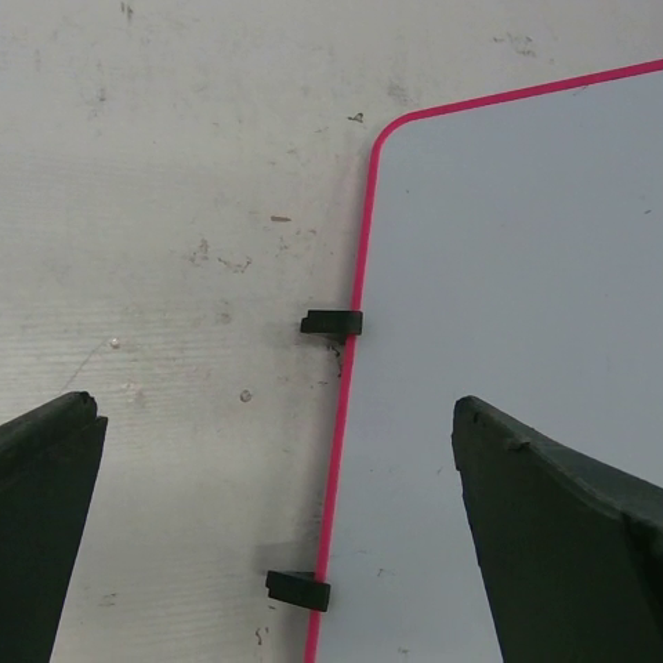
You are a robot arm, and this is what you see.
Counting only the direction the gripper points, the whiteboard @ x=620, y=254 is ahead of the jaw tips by 12.4 cm.
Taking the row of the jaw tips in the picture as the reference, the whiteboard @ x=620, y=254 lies above it.
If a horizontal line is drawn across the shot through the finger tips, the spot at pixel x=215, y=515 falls below it.
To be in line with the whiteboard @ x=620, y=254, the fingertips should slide 15.5 cm to the right.
